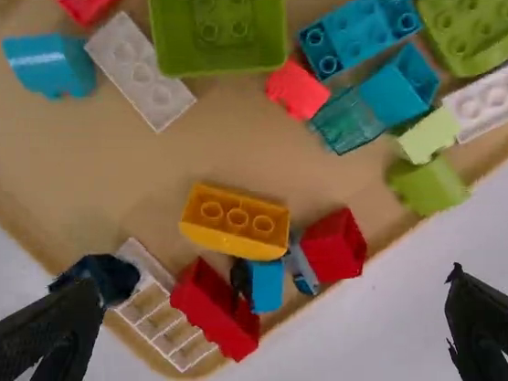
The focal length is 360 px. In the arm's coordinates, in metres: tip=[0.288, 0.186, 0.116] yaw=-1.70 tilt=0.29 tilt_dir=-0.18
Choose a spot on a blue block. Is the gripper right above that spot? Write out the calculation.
Blue block: at (267, 286)
Spot straight below the gripper: (269, 182)
Gap right in the image: about -0.001 m
Gap up in the image: about -0.059 m
Image right, in the arm's axes = (cos(yaw), sin(yaw)) = (cos(-1.70), sin(-1.70)) = (-0.129, -0.992)
Image up, in the arm's axes = (-sin(yaw), cos(yaw)) = (0.992, -0.129)
Move = gap right * image right + gap up * image up = -0.001 * (-0.129, -0.992) + (-0.059) * (0.992, -0.129) = (-0.058, 0.009) m
New position = tip + move = (0.288, 0.186) + (-0.058, 0.009) = (0.230, 0.195) m
Distance to move = sqrt((-0.058)^2 + 0.009^2) = 0.059 m
Lined up (within 0.02 m)? 0.059 >= 0.02, so no
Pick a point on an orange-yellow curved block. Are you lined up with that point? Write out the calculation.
Orange-yellow curved block: at (236, 221)
Spot straight below the gripper: (269, 182)
Gap right in the image: about -0.020 m
Gap up in the image: about -0.021 m
Image right, in the arm's axes = (cos(yaw), sin(yaw)) = (cos(-1.70), sin(-1.70)) = (-0.129, -0.992)
Image up, in the arm's axes = (-sin(yaw), cos(yaw)) = (0.992, -0.129)
Move = gap right * image right + gap up * image up = -0.020 * (-0.129, -0.992) + (-0.021) * (0.992, -0.129) = (-0.018, 0.023) m
New position = tip + move = (0.288, 0.186) + (-0.018, 0.023) = (0.270, 0.209) m
Distance to move = sqrt((-0.018)^2 + 0.023^2) = 0.029 m
Lined up (within 0.02 m)? 0.029 >= 0.02, so no
